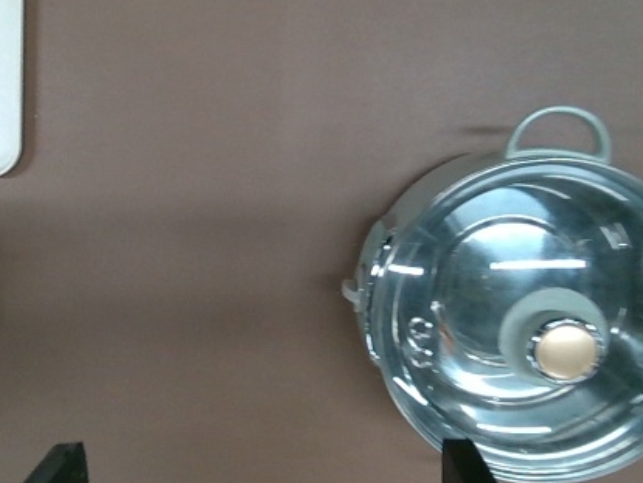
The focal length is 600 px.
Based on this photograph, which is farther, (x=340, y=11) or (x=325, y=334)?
(x=325, y=334)

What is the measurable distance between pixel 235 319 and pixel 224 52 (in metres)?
0.25

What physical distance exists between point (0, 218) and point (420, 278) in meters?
0.41

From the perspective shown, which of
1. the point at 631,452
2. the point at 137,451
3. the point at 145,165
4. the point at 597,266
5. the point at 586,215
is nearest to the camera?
the point at 631,452

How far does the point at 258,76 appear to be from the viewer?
544 mm

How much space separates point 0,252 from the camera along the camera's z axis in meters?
0.59

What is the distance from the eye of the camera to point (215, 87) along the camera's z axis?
0.55 m

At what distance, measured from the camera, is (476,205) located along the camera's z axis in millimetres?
509

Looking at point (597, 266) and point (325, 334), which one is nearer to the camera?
point (597, 266)

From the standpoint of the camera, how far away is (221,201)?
1.852 feet

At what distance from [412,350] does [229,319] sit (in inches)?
8.43

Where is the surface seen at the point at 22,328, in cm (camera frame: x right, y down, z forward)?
(-30.2, 8.8, 59.8)

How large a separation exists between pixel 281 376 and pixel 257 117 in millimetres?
249

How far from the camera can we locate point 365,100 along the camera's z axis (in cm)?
54.1

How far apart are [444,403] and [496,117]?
252mm

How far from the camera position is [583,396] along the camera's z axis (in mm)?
506

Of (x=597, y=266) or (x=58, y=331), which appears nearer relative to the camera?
(x=597, y=266)

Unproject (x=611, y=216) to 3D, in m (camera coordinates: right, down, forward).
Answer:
(0.218, -0.019, 0.456)

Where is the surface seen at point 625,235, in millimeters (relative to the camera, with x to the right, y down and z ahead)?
(231, -5, 461)

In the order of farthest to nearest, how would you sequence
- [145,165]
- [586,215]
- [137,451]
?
[137,451]
[145,165]
[586,215]

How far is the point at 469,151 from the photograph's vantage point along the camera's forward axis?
0.54 meters

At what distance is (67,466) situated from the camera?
0.444 ft

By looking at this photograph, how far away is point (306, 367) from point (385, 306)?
16.6 cm
